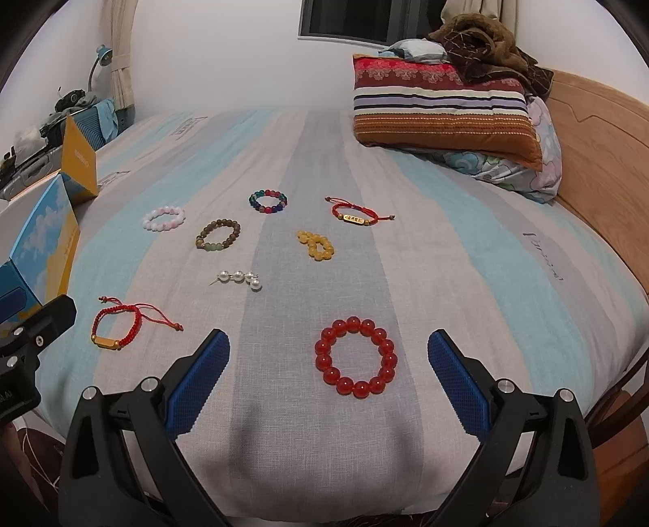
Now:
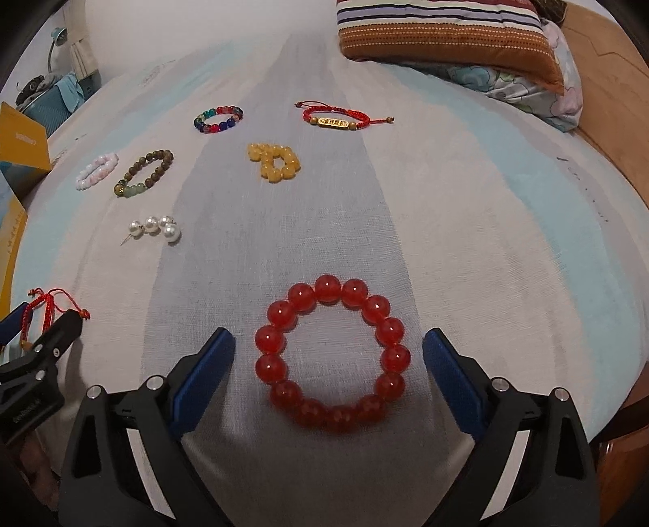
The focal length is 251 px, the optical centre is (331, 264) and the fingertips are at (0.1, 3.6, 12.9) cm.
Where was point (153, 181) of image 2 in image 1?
[228, 243]
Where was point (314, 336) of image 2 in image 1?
[345, 348]
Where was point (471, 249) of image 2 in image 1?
[436, 306]
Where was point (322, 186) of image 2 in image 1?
[348, 266]
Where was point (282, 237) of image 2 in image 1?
[326, 294]
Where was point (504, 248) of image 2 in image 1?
[460, 305]
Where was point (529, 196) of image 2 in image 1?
[487, 269]
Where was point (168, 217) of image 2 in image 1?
[252, 273]
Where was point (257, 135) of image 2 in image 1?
[301, 221]
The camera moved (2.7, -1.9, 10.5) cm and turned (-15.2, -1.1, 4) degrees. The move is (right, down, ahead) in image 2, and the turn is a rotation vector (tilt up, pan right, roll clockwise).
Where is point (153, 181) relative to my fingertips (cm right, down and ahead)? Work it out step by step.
Match in image 1: (228, 243)
Lens distortion: too large to triangulate
Depth by eye ~ 16.6 cm
Right of the camera ~ -15.3 cm
Down from the camera ~ -7.1 cm
Offset = (right, down, depth) - fingertips = (-15.3, -7.1, 16.6) - (0.1, 3.6, 12.9) = (-15.4, -10.7, 3.7) cm
Between the fingers? no
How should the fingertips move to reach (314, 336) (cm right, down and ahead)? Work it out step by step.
Match in image 1: (345, 348)
Lens distortion: too large to triangulate
Depth by eye ~ 11.2 cm
Right of the camera = (x - centre x) * depth / focal length = (314 - 331) * 11.2 / 251 = -0.8 cm
Down from the camera = (y - centre y) * depth / focal length = (336 - 264) * 11.2 / 251 = 3.2 cm
Offset = (right, down, depth) - fingertips = (-0.8, 3.2, 11.2) - (0.1, 3.6, 12.9) = (-0.9, -0.4, -1.7) cm
Between the fingers? yes
